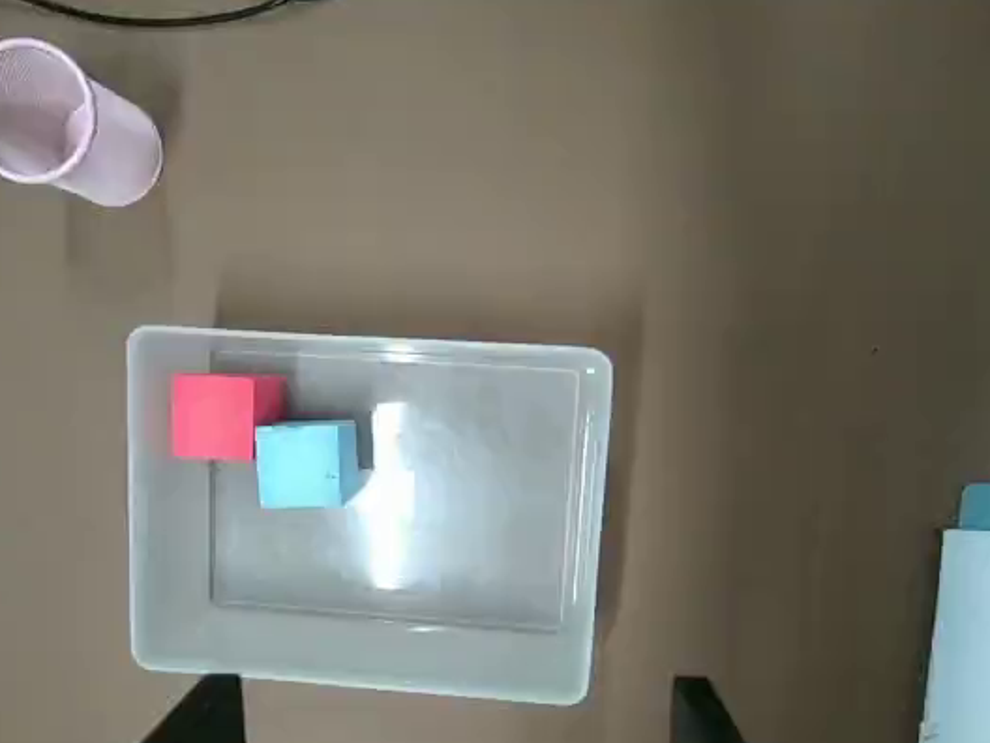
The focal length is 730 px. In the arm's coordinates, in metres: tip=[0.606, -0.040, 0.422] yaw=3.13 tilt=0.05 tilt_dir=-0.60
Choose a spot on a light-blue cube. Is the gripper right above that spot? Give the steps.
Light-blue cube: at (308, 464)
Going straight down, the gripper lands at: (520, 462)
Gap right in the picture: about -0.150 m
Gap up in the picture: about 0.004 m
Picture right, in the arm's axes = (cos(yaw), sin(yaw)) = (cos(3.13), sin(3.13)) = (-1.000, 0.012)
Picture up, in the arm's axes = (-sin(yaw), cos(yaw)) = (-0.012, -1.000)
Move = gap right * picture right + gap up * picture up = -0.150 * (-1.000, 0.012) + 0.004 * (-0.012, -1.000) = (0.150, -0.006) m
New position = tip + move = (0.606, -0.040) + (0.150, -0.006) = (0.756, -0.046) m
Distance to move = sqrt(0.150^2 + (-0.006)^2) = 0.150 m
Lined up (within 0.02 m)? 0.150 >= 0.02, so no
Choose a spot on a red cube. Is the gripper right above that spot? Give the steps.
Red cube: at (218, 417)
Going straight down, the gripper lands at: (520, 462)
Gap right in the picture: about -0.214 m
Gap up in the picture: about 0.039 m
Picture right, in the arm's axes = (cos(yaw), sin(yaw)) = (cos(3.13), sin(3.13)) = (-1.000, 0.012)
Picture up, in the arm's axes = (-sin(yaw), cos(yaw)) = (-0.012, -1.000)
Move = gap right * picture right + gap up * picture up = -0.214 * (-1.000, 0.012) + 0.039 * (-0.012, -1.000) = (0.214, -0.042) m
New position = tip + move = (0.606, -0.040) + (0.214, -0.042) = (0.820, -0.082) m
Distance to move = sqrt(0.214^2 + (-0.042)^2) = 0.218 m
Lined up (within 0.02 m)? 0.218 >= 0.02, so no
